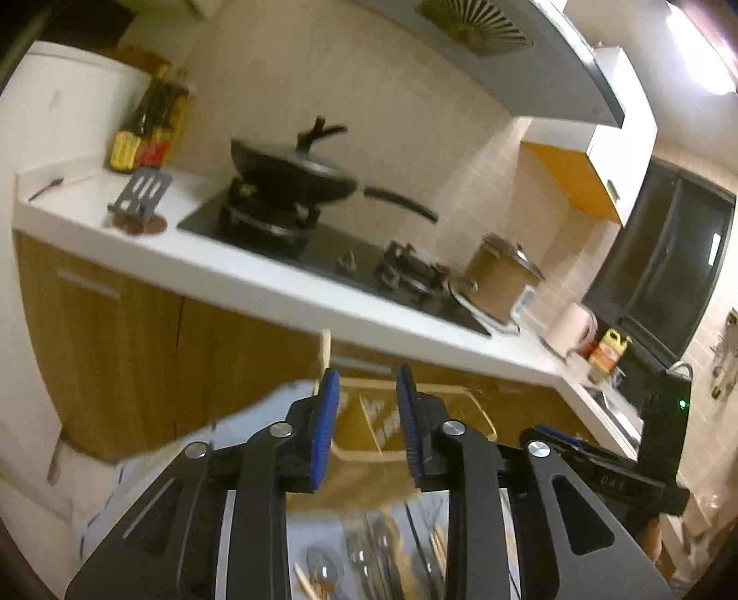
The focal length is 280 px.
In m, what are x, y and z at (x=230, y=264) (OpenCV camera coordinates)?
(-0.189, -0.056, 0.353)

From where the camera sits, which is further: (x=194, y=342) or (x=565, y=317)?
(x=565, y=317)

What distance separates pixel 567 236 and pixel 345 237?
45.01 inches

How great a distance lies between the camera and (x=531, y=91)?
624 mm

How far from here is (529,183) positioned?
102.6 cm

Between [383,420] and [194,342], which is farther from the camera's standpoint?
[194,342]

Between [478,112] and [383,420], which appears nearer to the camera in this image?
[383,420]

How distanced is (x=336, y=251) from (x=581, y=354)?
135.0cm

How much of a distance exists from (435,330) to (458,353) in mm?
67

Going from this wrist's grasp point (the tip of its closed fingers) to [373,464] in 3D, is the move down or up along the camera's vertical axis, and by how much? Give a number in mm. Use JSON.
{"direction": "down", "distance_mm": 76}

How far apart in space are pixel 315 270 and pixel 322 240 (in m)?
0.206

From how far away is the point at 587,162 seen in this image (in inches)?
26.74

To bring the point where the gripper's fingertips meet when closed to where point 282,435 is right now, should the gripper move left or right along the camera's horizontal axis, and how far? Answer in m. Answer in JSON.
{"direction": "left", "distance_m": 0.025}

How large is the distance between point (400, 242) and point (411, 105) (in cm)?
50.8

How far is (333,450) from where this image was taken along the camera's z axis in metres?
0.166

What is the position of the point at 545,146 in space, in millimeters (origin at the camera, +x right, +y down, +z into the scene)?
(686, -615, 811)

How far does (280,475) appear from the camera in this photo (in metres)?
0.063

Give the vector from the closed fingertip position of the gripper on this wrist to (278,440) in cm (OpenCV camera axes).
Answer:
(-2.6, 0.4, -5.8)

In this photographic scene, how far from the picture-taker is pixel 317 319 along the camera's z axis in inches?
15.80

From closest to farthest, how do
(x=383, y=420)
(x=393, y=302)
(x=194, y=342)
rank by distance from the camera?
(x=383, y=420)
(x=194, y=342)
(x=393, y=302)

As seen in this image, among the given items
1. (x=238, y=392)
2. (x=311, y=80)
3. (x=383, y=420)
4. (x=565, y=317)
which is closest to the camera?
(x=383, y=420)

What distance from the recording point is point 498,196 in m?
1.030

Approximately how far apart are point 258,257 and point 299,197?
194 mm

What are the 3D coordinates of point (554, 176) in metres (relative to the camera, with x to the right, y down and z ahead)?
(0.857, -0.597, 1.001)

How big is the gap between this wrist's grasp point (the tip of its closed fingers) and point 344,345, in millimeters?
323

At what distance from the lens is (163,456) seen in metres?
0.203

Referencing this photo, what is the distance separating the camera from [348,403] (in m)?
0.240
